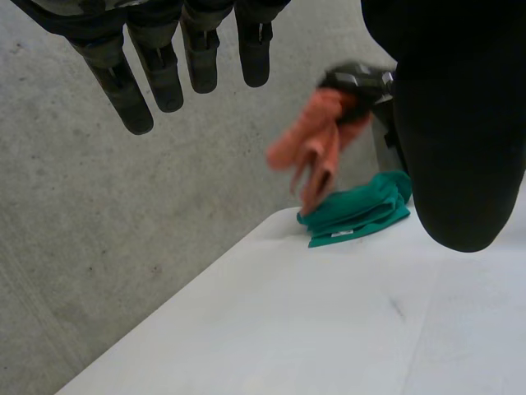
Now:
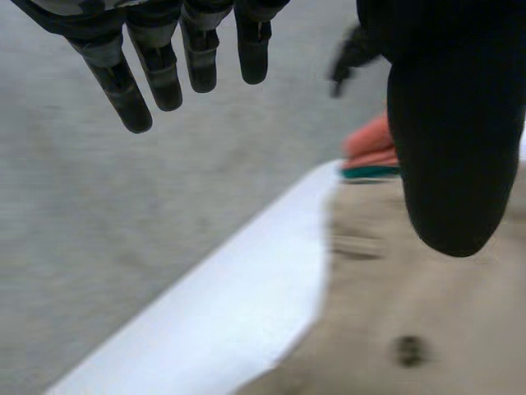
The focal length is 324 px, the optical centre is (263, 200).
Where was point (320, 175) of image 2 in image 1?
[278, 221]
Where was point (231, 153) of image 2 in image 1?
[191, 197]
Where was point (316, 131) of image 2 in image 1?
[275, 178]
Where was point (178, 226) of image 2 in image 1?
[130, 274]
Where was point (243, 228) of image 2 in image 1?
[199, 275]
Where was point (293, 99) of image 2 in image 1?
[255, 146]
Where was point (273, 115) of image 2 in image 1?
[235, 161]
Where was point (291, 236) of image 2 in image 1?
[252, 290]
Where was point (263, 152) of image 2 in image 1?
[223, 197]
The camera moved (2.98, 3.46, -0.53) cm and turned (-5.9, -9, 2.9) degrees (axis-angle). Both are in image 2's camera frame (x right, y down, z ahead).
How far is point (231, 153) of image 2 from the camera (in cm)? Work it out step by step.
Same point in image 1: (191, 197)
Lens distortion: small
Corrected for the turn = (191, 197) rotated by (5.9, 9, -2.9) degrees = (242, 166)
Shift in y = 166 - 153 = 13 px
Pixels from centre = 166 - 200 = -34 px
Depth = (focal length * move down - pixels from centre * move ahead) / shift = (324 * 3.46 - (-34) * (-0.53)) / 13 = (1121.04 - 18.02) / 13 = 1103.02 / 13 = 84.8 cm
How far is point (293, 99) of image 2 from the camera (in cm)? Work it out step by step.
Same point in image 1: (255, 146)
Lens distortion: small
Corrected for the turn = (255, 146) rotated by (5.9, 9, -2.9) degrees = (303, 110)
Shift in y = 110 - 99 = 11 px
Pixels from centre = 110 - 200 = -90 px
Depth = (focal length * move down - pixels from centre * move ahead) / shift = (324 * 3.46 - (-90) * (-0.53)) / 11 = (1121.04 - 47.7) / 11 = 1073.34 / 11 = 97.6 cm
